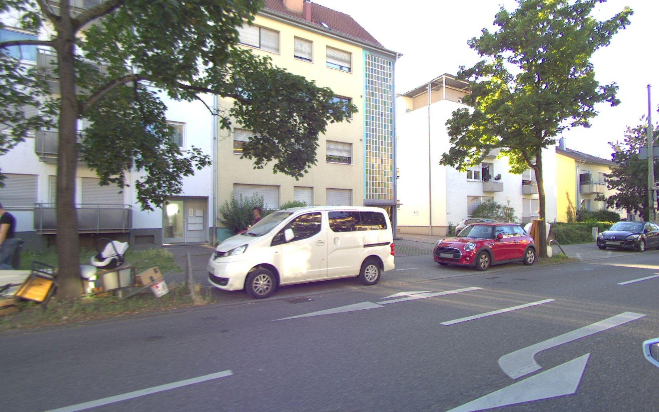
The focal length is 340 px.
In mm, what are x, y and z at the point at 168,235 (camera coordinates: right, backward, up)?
(-8154, -16842, -1275)

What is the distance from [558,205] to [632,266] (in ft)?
106

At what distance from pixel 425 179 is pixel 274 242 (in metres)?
23.0

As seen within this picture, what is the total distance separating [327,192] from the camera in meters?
20.3

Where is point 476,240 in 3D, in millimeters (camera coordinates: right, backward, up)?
(4471, -10419, -961)

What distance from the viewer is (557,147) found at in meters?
40.9

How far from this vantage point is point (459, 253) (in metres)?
10.4

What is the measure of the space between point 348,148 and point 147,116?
13.8 m

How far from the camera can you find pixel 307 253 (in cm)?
721

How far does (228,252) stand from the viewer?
662 centimetres

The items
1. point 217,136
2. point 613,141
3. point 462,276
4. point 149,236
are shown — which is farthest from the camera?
point 613,141

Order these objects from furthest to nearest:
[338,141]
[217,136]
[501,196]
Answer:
[501,196] → [338,141] → [217,136]

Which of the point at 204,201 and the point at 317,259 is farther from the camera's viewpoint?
the point at 204,201

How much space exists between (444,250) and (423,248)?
17.1ft

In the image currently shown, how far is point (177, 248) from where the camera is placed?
14256 mm

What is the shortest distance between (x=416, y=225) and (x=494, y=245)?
1804 centimetres

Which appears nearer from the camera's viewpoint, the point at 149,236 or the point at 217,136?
the point at 149,236

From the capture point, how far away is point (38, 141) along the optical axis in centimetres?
1246

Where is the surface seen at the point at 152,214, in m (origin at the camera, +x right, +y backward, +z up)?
(-8.19, -15.45, -0.24)

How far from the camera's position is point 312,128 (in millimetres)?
9022

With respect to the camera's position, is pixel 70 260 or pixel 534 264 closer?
pixel 70 260

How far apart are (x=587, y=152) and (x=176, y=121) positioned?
49.9m

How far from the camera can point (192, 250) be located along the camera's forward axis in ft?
45.2
